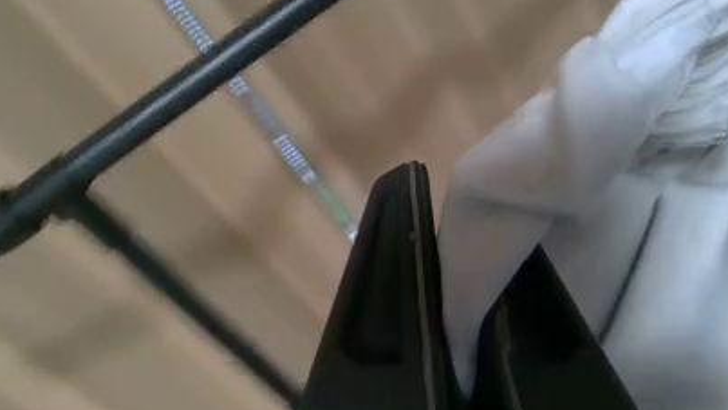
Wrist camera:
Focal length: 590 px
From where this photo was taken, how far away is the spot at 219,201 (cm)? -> 73.1 centimetres
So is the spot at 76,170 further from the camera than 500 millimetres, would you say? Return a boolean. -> false
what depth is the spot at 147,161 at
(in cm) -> 68.0 centimetres
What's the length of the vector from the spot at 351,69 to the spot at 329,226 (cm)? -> 19.1 centimetres
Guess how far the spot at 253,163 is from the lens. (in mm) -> 680 millimetres
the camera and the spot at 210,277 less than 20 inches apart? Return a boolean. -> false
